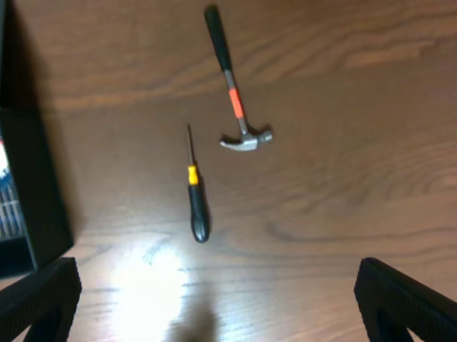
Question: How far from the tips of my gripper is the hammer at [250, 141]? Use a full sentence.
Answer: The hammer at [250, 141] is located 30.3 cm from the end effector's fingertips.

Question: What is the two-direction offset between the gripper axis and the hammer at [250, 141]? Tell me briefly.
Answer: You'd move 4.2 cm right and 5.7 cm down.

